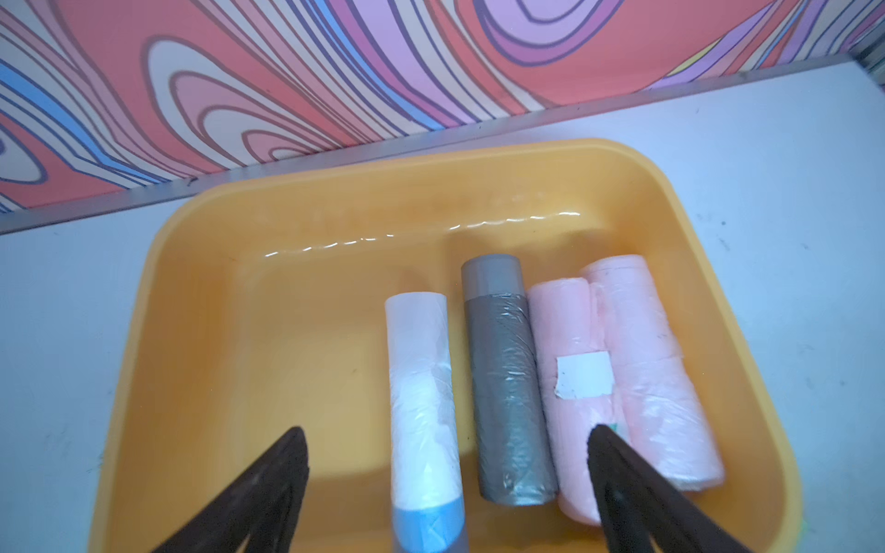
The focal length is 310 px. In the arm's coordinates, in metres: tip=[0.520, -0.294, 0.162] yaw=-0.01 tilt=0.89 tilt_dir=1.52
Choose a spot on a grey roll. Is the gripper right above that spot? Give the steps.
Grey roll: pixel (508, 383)
Where the gripper would land: (437, 432)
Gap right in the picture: about 0.046 m
Gap up in the picture: about 0.026 m
Picture right, in the arm's axes = (cos(yaw), sin(yaw)) = (cos(-0.01), sin(-0.01)) = (1.000, -0.010)
Picture up, in the arm's axes = (-sin(yaw), cos(yaw)) = (0.010, 1.000)
Move = gap right * picture right + gap up * picture up = 0.046 * (1.000, -0.010) + 0.026 * (0.010, 1.000) = (0.046, 0.026) m
New position = tip + move = (0.520, -0.294) + (0.046, 0.026) = (0.566, -0.268) m
Length of the move = sqrt(0.046^2 + 0.026^2) = 0.053 m
Lined up (within 0.02 m)? 0.053 >= 0.02, so no
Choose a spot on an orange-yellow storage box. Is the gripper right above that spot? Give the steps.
Orange-yellow storage box: pixel (431, 162)
Where the gripper would land: (437, 432)
Gap right in the picture: about -0.006 m
Gap up in the picture: about 0.162 m
Picture right, in the arm's axes = (cos(yaw), sin(yaw)) = (cos(-0.01), sin(-0.01)) = (1.000, -0.010)
Picture up, in the arm's axes = (-sin(yaw), cos(yaw)) = (0.010, 1.000)
Move = gap right * picture right + gap up * picture up = -0.006 * (1.000, -0.010) + 0.162 * (0.010, 1.000) = (-0.004, 0.162) m
New position = tip + move = (0.520, -0.294) + (-0.004, 0.162) = (0.516, -0.132) m
Length of the move = sqrt((-0.004)^2 + 0.162^2) = 0.162 m
Lined up (within 0.02 m)? 0.162 >= 0.02, so no
